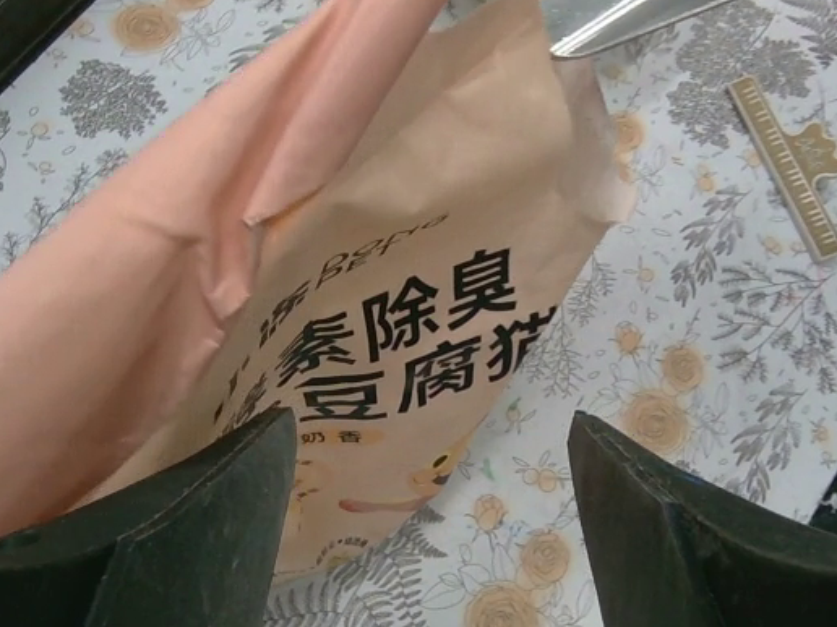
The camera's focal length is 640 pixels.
**In order to align with the small ruler, should the arm translate left or right?**
right

**What distance is the small ruler from the camera at in centimeters? Round it.**
approx. 45 centimeters

**How far is the bag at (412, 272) from the end effector fingertips in centimeters? Round it.**
approx. 4 centimeters

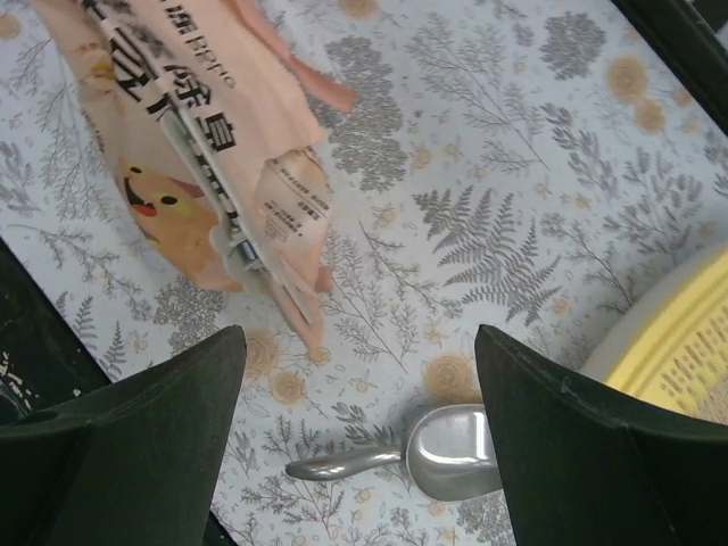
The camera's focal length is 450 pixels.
**In order to align with the silver scoop, should the arm translate left or right?**
right

**What distance is the bag at (203, 125) from the camera at in centimeters? Round it.**
approx. 23 centimeters

